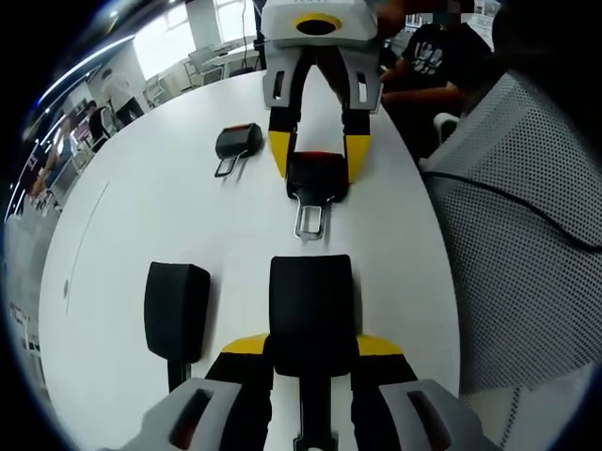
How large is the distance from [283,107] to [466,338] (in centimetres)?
25.8

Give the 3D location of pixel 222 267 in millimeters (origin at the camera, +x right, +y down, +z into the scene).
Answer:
(-71, 23, 150)

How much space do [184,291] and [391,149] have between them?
24.8cm

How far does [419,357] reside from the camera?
0.361 feet

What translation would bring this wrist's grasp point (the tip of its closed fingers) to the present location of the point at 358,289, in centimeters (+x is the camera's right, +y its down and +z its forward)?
(3.2, -2.2, 2.2)

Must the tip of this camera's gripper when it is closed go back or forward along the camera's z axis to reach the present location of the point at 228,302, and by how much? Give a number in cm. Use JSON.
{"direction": "forward", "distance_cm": 2.2}

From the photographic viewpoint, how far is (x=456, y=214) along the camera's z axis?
0.156 meters

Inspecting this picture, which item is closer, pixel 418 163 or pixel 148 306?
pixel 148 306

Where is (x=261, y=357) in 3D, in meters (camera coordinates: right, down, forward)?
(-0.022, 0.054, 0.077)

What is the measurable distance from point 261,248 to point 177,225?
0.103 m

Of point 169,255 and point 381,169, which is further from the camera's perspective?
point 381,169

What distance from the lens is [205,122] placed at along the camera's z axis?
273mm

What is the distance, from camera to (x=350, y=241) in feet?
0.508

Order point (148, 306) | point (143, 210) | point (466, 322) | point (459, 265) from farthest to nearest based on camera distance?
point (143, 210), point (459, 265), point (466, 322), point (148, 306)

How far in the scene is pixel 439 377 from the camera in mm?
100

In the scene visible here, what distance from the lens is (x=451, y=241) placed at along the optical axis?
16.1cm

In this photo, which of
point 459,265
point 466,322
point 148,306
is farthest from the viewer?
point 459,265

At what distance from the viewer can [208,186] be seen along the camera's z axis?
0.634 feet

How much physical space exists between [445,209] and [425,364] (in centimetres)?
14.7

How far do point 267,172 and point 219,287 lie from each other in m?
0.123

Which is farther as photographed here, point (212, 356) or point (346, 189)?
point (346, 189)

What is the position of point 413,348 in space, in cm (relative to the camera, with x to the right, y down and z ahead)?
(7.4, 7.8, 11.4)

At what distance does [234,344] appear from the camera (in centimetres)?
8.6

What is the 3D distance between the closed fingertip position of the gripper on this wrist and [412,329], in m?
0.071

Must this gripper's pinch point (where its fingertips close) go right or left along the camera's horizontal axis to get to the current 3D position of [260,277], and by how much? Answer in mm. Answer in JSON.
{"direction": "left", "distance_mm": 41}

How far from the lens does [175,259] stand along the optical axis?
0.156 meters

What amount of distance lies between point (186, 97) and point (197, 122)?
0.292 metres
